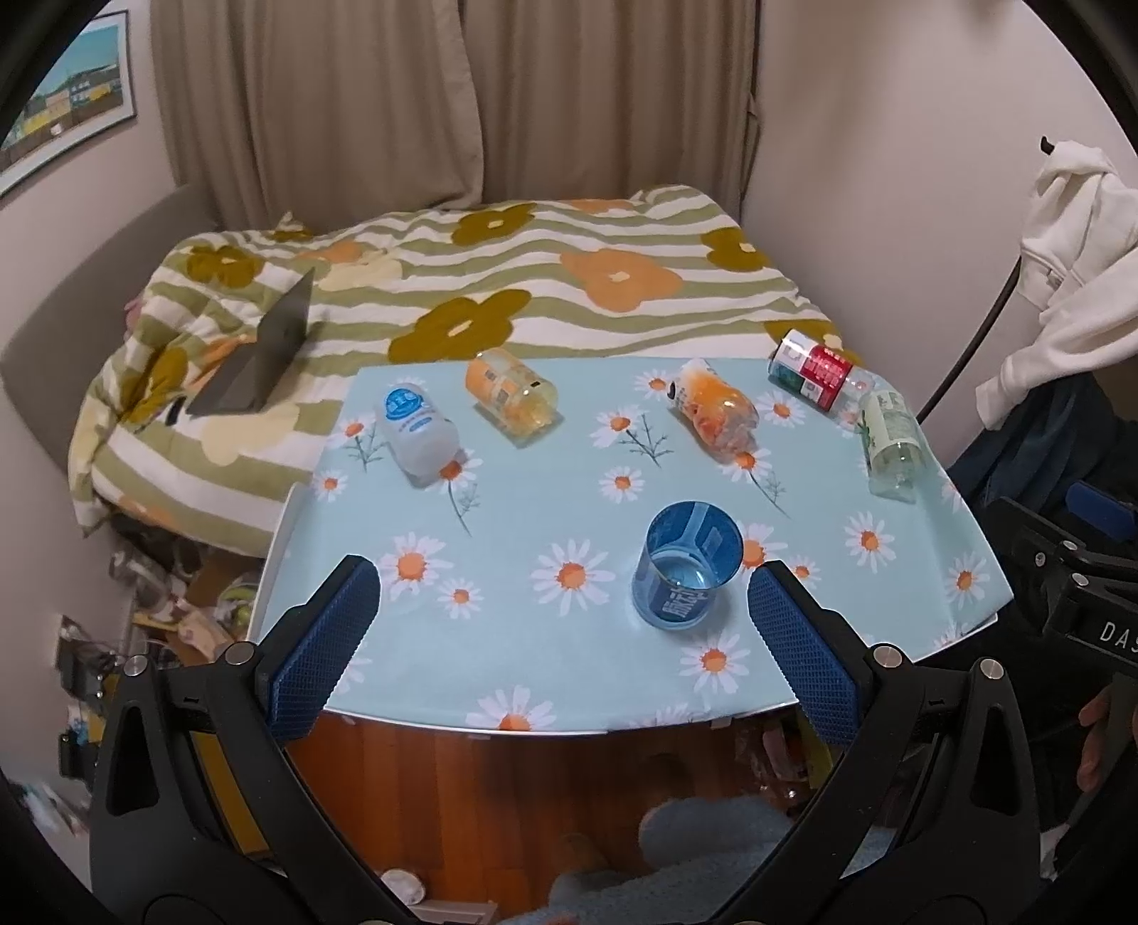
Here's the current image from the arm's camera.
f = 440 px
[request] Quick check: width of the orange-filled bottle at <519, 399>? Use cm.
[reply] That'd be about 5.8 cm.
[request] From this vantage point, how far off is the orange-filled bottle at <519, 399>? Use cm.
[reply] I'd estimate 39.7 cm.
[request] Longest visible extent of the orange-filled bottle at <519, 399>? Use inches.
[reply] About 3.9 in.
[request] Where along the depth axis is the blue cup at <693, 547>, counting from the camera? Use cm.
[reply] 32.3 cm from the camera.
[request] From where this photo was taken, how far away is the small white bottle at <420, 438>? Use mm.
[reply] I'd estimate 366 mm.
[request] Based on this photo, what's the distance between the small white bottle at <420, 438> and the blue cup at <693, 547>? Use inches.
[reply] Estimated: 9.6 in.
